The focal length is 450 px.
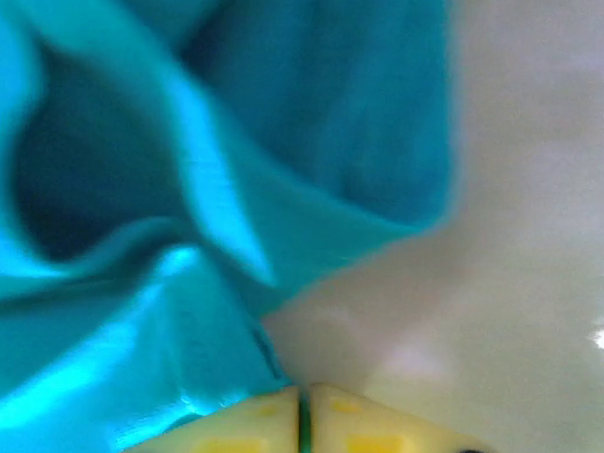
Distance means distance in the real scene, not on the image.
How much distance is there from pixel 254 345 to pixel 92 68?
0.058 m

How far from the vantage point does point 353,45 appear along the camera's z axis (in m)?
0.080

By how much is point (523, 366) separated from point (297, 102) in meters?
0.065

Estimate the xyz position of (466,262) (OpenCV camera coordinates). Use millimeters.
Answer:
(30, 7, 84)

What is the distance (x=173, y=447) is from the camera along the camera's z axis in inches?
2.61

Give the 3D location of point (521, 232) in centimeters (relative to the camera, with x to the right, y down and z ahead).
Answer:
(3.9, 0.1, 8.1)

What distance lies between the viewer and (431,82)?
0.079 meters

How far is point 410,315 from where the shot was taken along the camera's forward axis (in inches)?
3.46

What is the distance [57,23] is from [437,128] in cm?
6.6

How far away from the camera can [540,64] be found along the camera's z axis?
7.6 cm

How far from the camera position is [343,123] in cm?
8.2

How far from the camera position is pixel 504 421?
87 mm

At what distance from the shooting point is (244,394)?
8.9 centimetres

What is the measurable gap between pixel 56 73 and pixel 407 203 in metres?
0.066

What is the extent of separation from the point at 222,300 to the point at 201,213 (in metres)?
0.017

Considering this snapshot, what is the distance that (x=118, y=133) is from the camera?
3.20 inches

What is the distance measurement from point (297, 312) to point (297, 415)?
0.021 meters

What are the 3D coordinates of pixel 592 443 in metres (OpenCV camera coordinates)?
(0.055, 0.041, 0.085)
